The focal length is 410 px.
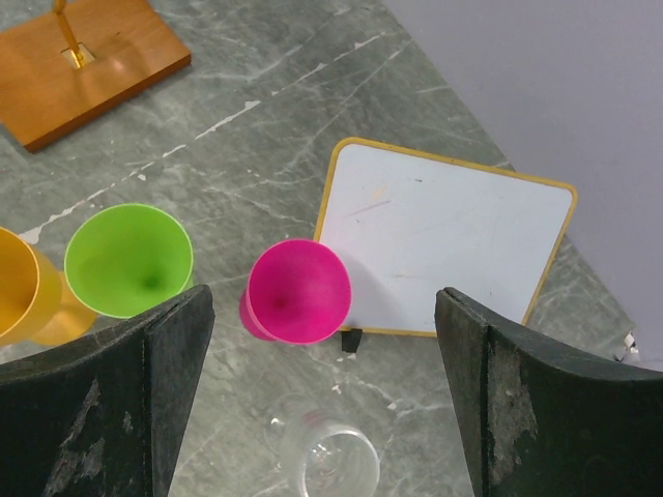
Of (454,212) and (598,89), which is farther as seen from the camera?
(598,89)

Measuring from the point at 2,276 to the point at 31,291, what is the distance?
0.03m

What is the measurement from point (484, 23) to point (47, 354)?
1.966 feet

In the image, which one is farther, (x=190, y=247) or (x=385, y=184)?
(x=385, y=184)

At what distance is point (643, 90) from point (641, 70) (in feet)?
0.07

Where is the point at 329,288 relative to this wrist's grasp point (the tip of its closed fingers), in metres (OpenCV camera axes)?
(-0.005, 0.022, 0.220)

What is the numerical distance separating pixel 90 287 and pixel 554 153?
57.4 centimetres

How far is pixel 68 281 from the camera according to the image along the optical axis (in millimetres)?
270

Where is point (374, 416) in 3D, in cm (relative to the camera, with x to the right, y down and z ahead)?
(4.1, 20.2, 47.8)

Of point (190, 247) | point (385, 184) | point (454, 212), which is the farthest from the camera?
point (454, 212)

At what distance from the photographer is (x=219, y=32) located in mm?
530

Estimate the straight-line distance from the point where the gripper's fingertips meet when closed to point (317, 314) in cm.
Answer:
23.4

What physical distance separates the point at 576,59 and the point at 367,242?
33.0cm

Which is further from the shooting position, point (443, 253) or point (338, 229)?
point (443, 253)

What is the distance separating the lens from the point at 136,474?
0.09 meters

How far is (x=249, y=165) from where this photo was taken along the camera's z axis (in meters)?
0.50

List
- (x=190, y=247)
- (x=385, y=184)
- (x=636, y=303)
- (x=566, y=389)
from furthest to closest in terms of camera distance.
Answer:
1. (x=636, y=303)
2. (x=385, y=184)
3. (x=190, y=247)
4. (x=566, y=389)

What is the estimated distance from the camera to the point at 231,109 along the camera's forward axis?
1.678 feet

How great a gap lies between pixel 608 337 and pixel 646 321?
6.1 cm

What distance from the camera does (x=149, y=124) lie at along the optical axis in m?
0.48

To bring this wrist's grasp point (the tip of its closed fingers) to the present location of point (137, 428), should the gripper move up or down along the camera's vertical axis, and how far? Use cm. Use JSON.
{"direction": "down", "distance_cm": 2.4}

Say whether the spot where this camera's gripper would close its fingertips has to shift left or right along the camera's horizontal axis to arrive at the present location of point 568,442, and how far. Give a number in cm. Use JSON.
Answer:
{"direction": "right", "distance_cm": 4.2}

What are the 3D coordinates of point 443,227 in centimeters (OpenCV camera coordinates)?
(11.4, -2.0, 44.5)

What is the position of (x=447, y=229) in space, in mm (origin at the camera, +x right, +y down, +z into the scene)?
(118, -18, 447)

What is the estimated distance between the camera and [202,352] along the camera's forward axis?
13.7 centimetres

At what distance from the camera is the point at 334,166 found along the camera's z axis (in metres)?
0.39

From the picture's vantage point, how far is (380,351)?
49.8cm
